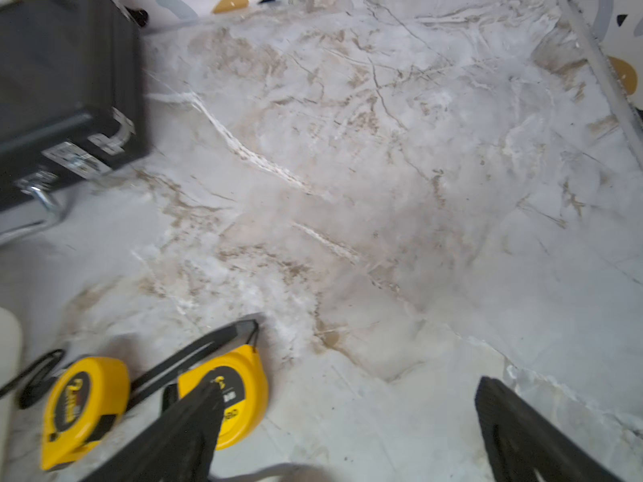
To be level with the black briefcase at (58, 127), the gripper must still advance 183 millimetres.
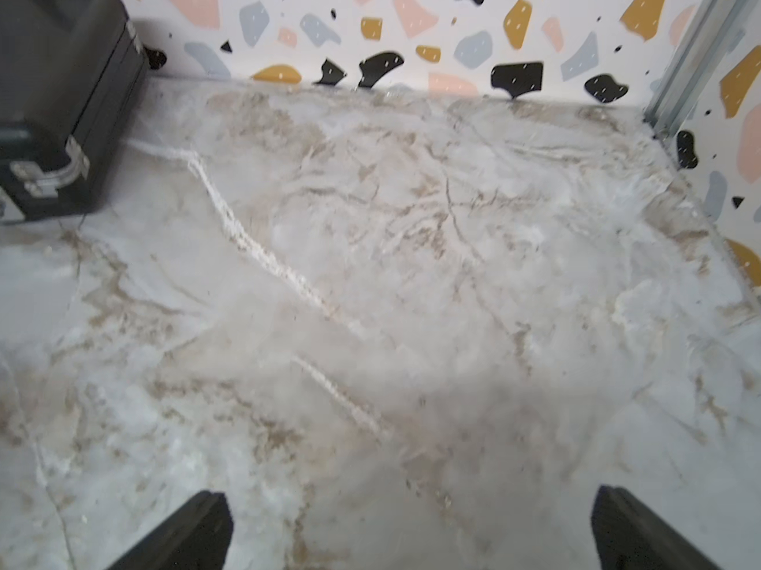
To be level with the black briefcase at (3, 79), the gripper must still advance 208 millimetres.
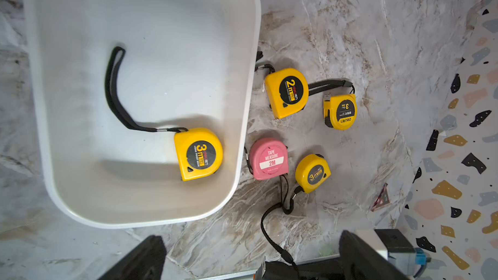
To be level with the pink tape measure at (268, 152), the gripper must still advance 169 millimetres.
